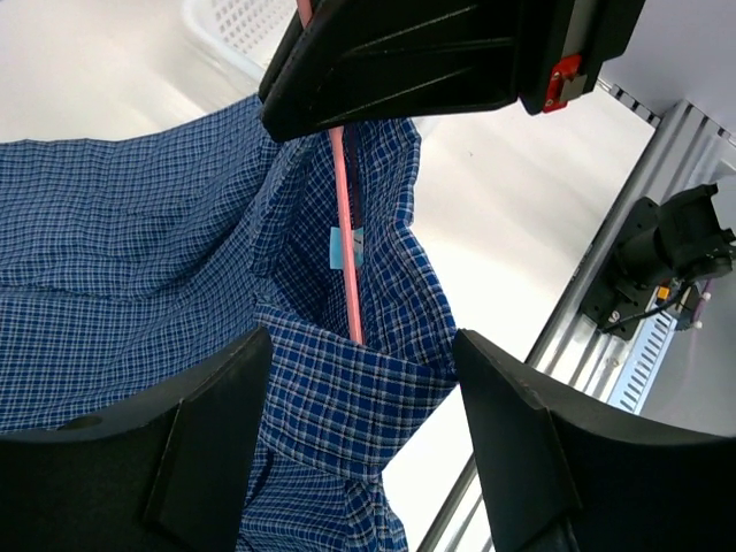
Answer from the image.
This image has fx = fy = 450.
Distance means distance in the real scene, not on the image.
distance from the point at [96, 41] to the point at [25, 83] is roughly 3 inches
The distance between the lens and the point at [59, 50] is 19 inches.
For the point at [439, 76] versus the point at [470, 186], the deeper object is the point at [470, 186].
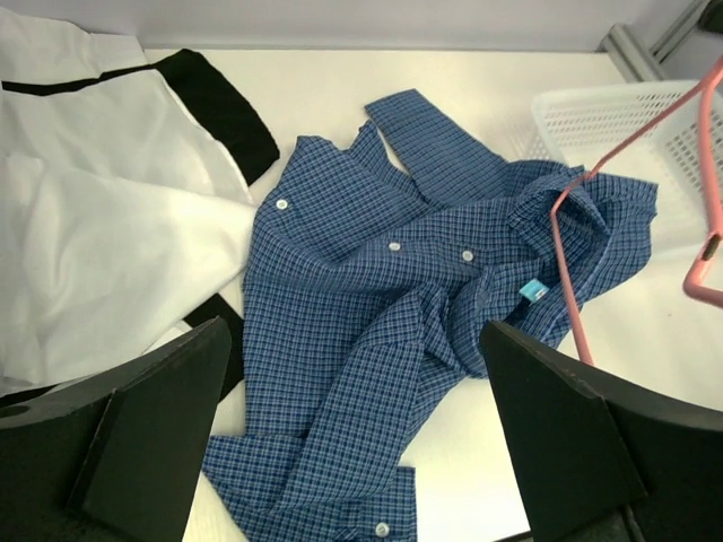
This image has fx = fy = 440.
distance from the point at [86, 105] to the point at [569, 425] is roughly 26 inches
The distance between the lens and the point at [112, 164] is 21 inches.
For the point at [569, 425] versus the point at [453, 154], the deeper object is the point at [453, 154].
